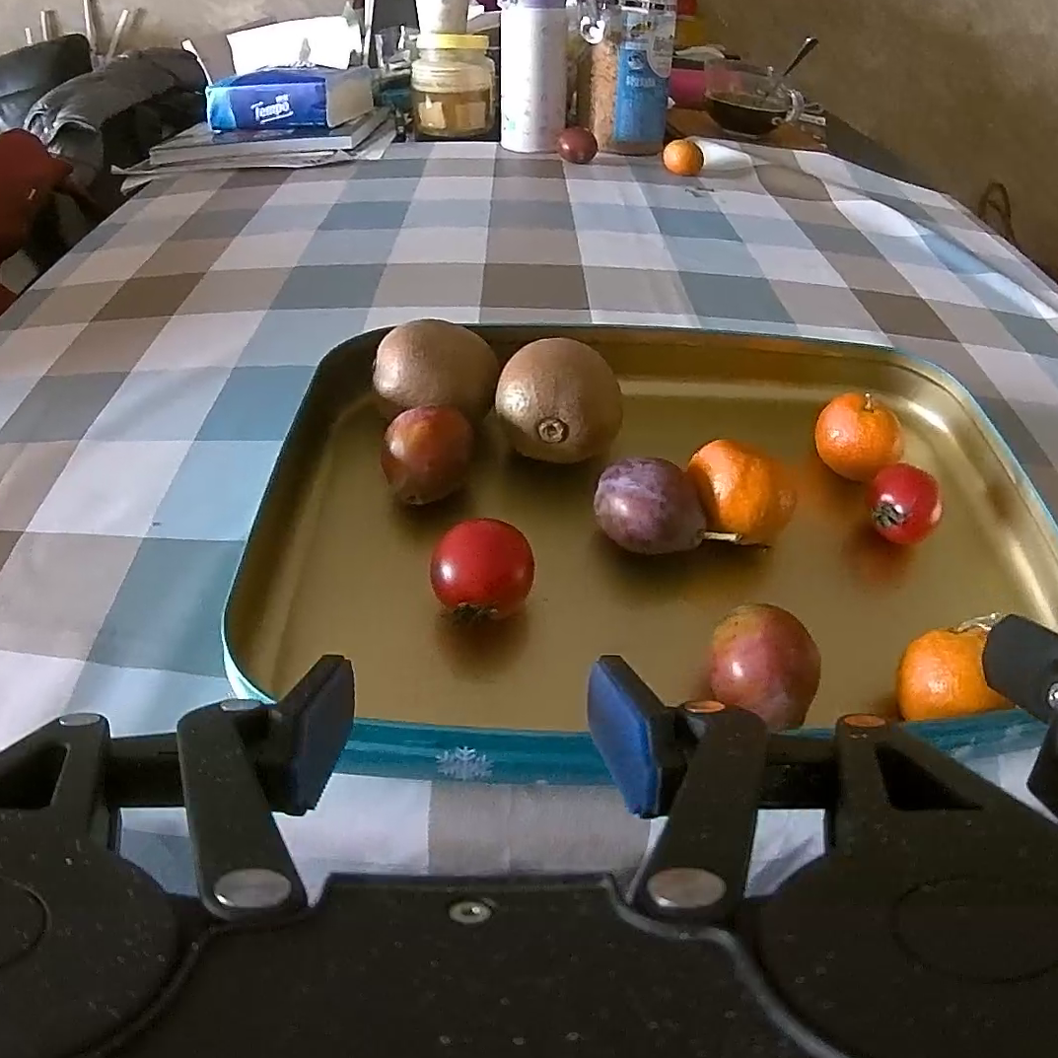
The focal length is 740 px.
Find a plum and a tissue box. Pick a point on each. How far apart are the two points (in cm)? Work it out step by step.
Plum: at (644, 500), depth ≈ 25.2 cm
Tissue box: at (277, 95), depth ≈ 68.0 cm
Gap in the image plane ≈ 50.7 cm
Depth gap = 68.0 - 25.2 = 42.8 cm
Straight-line distance = √(gap in the image plane² + depth gap²) = √(50.7² + 42.8²) = 66.4 cm
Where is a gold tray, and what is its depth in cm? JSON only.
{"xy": [331, 575], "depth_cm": 26.3}
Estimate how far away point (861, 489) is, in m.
0.29
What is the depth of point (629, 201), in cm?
56.3
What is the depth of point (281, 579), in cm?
25.4
